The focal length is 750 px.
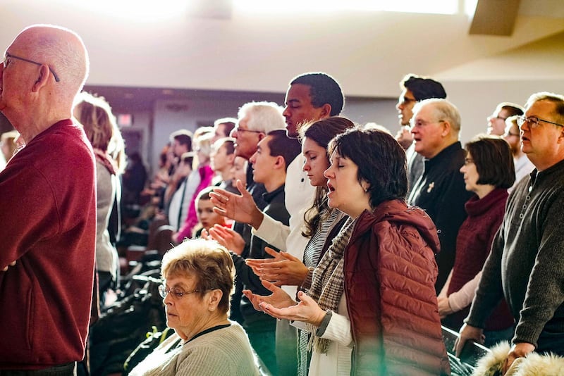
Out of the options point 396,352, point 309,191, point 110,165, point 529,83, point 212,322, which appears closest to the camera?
point 396,352

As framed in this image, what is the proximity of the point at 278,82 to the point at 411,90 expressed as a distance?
498 cm

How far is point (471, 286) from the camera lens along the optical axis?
3.48m

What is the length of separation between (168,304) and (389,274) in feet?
2.52

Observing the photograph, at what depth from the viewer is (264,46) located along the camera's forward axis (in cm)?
946

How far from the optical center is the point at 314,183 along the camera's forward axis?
252 cm

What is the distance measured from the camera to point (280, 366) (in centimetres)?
297

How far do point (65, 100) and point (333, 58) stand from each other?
7.75 m

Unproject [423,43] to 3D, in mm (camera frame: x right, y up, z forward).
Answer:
(1766, 1810, 9414)

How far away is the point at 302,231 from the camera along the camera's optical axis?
2.66m

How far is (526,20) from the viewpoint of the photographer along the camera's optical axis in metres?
8.85

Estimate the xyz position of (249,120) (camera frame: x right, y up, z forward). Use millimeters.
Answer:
(-158, 328, 3637)

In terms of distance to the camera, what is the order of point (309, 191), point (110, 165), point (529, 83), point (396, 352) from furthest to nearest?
point (529, 83)
point (110, 165)
point (309, 191)
point (396, 352)

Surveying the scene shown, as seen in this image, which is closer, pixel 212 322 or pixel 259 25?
pixel 212 322

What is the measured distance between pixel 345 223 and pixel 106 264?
172 centimetres

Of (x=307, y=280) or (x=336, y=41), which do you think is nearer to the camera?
(x=307, y=280)

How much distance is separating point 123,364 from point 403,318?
8.13ft

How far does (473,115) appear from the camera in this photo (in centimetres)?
932

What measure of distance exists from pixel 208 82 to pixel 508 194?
6598 mm

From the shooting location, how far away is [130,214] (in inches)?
391

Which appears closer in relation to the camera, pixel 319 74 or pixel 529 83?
pixel 319 74

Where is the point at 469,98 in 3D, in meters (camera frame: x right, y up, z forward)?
(2.32, 1.11, 9.29)

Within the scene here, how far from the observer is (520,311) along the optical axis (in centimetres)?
254
